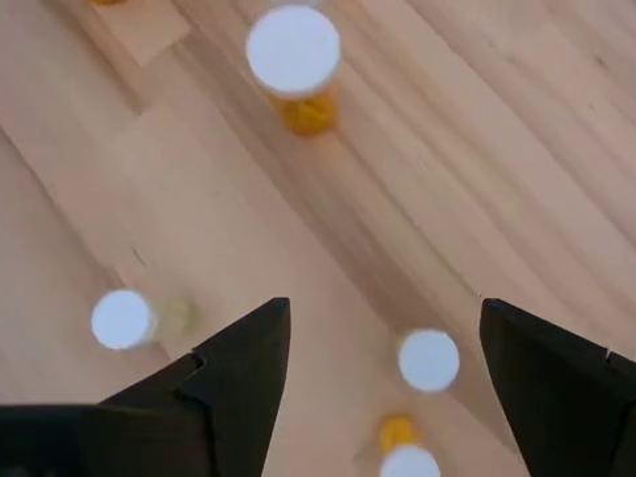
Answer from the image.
Q: After rotating the image 180 degrees, is the round white cap near (293,47) on the left or right of the small bottle near (131,325)? Format: JSON
A: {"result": "left"}
Q: Listing the small bottle near (131,325) and the round white cap near (293,47) by position from left to right, someone accidentally reversed the order. Which ended up first, the round white cap near (293,47) or the small bottle near (131,325)? Format: JSON
A: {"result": "the round white cap"}
